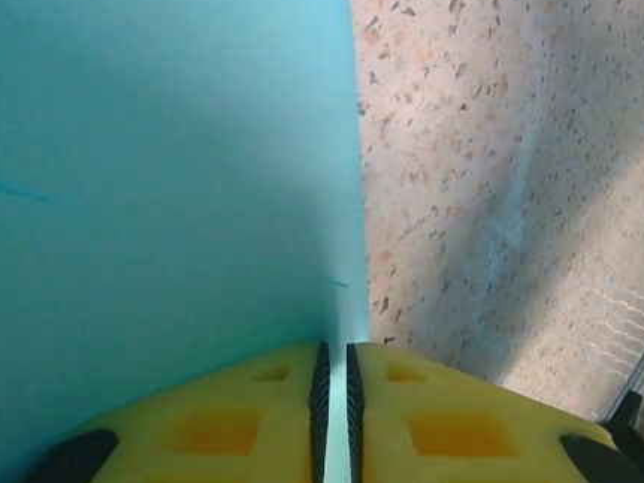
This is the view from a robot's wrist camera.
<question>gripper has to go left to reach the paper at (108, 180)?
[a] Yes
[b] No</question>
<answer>a</answer>
